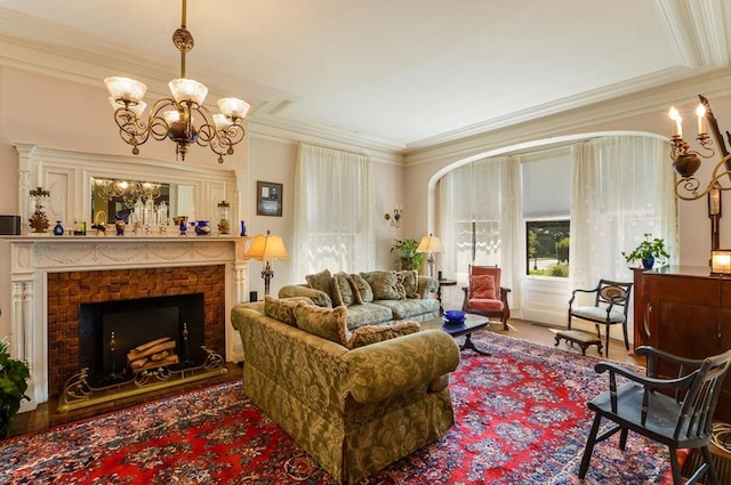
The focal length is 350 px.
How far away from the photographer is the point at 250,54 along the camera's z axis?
11.1 ft

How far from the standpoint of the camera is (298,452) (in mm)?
2441

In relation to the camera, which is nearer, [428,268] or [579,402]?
[579,402]

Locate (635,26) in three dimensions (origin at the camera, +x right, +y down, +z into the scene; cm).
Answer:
(227, -181, 295)

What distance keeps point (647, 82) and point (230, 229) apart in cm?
510

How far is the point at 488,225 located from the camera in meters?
6.41

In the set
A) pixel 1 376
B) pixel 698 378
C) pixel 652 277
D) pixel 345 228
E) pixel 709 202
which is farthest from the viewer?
pixel 345 228

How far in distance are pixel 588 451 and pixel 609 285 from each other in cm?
344

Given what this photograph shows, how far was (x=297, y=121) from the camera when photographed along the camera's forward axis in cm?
536

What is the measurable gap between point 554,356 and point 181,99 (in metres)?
4.62

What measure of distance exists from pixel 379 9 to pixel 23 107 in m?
3.30

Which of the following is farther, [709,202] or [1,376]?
[709,202]

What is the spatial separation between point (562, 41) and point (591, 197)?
2.88 m

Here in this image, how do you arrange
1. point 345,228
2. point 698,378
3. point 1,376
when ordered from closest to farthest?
point 698,378 < point 1,376 < point 345,228

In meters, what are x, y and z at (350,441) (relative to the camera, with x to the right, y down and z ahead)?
(-0.09, 1.17, 2.08)

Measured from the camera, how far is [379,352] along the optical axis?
206cm

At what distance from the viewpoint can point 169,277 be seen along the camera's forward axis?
3.99 m

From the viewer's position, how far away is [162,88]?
12.4 feet

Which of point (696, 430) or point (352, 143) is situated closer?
point (696, 430)

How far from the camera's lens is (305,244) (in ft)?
18.4

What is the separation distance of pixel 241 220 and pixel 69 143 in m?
1.80

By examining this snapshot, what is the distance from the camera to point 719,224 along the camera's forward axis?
3637mm

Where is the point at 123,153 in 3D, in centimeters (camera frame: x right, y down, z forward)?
(-248, -92, 361)
